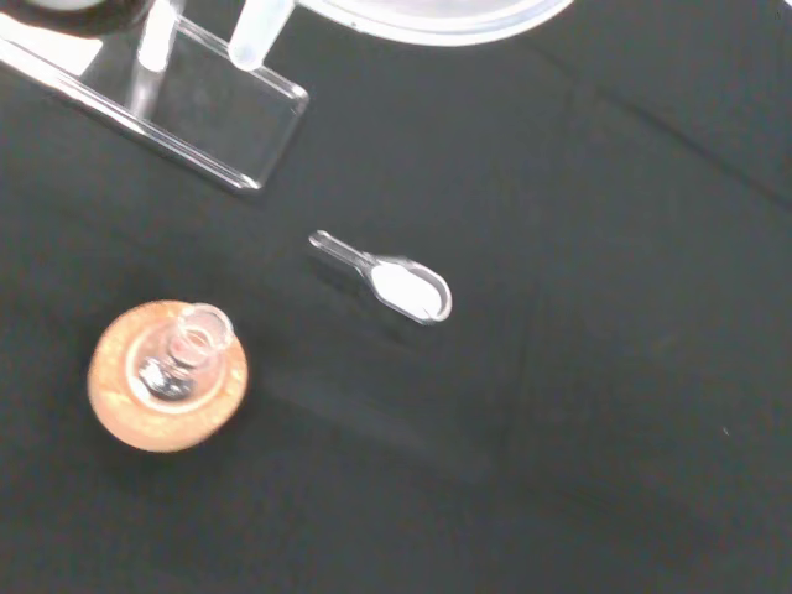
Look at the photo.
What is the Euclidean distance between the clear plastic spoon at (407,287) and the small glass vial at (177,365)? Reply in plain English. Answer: A string stretched from the clear plastic spoon at (407,287) to the small glass vial at (177,365) would measure 7.4 inches.
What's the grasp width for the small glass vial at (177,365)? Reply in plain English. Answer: The small glass vial at (177,365) is roughly 1.9 inches across.
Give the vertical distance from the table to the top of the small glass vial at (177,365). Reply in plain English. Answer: The top of the small glass vial at (177,365) is 3.4 inches above the table.
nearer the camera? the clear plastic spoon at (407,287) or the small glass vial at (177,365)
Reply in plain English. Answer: Comparing the clear plastic spoon at (407,287) with the small glass vial at (177,365), the nearer to the camera is the small glass vial.
